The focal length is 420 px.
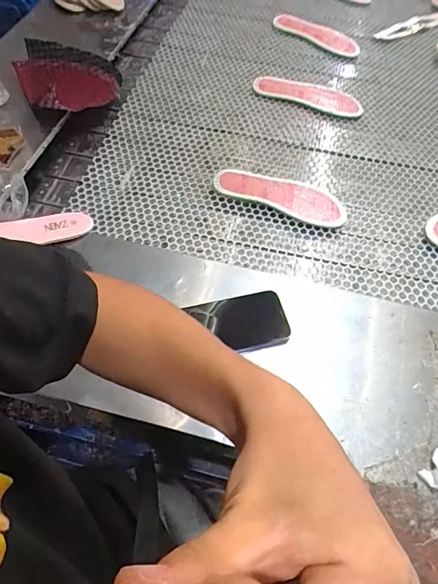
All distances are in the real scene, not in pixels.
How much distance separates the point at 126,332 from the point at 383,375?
1.212 ft

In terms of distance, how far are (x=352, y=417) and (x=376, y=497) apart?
0.302 ft

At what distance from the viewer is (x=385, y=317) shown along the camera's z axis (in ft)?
1.903

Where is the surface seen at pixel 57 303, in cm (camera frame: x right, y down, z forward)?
(-11.2, 0.8, 29.4)

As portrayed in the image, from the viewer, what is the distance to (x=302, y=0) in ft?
3.679

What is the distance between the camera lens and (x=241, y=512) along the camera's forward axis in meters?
0.162

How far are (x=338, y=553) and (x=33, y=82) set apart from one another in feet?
3.002

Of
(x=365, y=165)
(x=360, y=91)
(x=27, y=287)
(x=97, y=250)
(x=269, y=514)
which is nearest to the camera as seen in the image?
(x=269, y=514)

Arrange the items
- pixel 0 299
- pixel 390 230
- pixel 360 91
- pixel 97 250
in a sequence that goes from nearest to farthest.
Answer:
pixel 0 299 < pixel 97 250 < pixel 390 230 < pixel 360 91

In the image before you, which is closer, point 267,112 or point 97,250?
point 97,250

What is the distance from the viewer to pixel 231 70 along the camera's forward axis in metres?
0.979

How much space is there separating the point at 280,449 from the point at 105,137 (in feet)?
2.494

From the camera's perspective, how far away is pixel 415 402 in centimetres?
51.5

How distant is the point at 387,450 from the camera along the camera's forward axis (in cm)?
48.3

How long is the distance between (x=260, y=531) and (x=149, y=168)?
2.456 ft

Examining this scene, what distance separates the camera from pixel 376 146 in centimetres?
82.4

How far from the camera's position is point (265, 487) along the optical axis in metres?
0.170

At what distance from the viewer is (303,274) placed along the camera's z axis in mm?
650

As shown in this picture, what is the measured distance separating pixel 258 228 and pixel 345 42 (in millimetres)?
604

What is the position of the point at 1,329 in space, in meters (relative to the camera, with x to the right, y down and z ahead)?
(-0.127, 0.022, 0.247)

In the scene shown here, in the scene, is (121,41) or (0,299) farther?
(121,41)

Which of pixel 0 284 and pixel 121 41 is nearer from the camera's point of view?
pixel 0 284

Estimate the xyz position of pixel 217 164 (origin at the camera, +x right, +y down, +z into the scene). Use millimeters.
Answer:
(-2, -240, 794)
